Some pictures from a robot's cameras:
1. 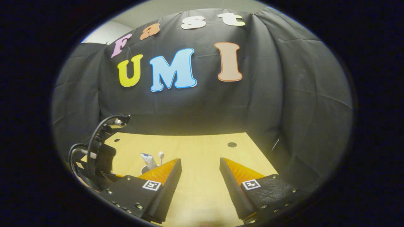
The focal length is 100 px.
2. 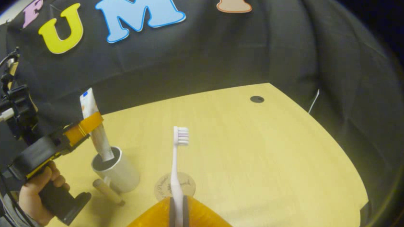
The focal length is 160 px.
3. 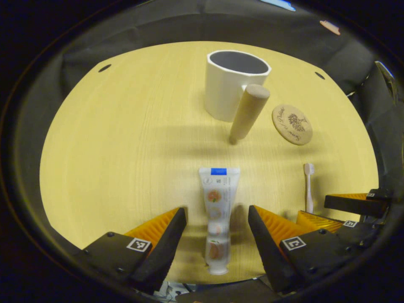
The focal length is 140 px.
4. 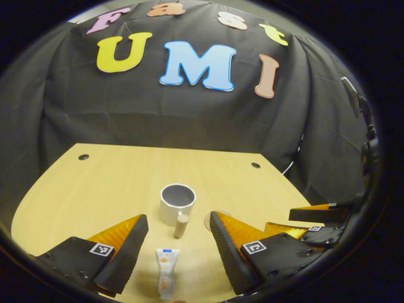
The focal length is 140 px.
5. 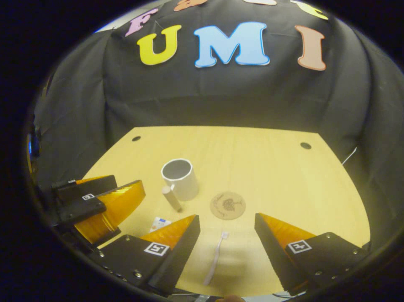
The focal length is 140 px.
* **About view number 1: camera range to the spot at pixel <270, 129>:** 546 millimeters
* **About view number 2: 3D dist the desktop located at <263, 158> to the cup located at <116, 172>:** 300 millimeters
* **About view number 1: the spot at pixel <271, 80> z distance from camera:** 472 millimeters
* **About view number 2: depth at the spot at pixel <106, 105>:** 658 millimeters
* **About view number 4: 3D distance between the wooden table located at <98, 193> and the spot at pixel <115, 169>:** 149 millimeters
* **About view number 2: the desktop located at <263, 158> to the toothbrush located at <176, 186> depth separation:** 166 millimeters
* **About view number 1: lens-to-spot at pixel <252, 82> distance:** 522 millimeters
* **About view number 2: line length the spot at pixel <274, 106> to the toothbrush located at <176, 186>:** 460 millimeters
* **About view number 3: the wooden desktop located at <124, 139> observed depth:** 193 millimeters
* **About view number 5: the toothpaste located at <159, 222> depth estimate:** 265 millimeters
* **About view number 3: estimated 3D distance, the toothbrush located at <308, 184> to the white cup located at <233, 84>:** 207 millimeters
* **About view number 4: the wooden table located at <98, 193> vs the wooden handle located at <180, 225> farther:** the wooden table
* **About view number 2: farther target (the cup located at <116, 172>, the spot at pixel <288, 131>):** the spot at pixel <288, 131>
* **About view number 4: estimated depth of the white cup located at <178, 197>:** 314 millimeters
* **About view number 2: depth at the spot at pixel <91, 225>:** 164 millimeters
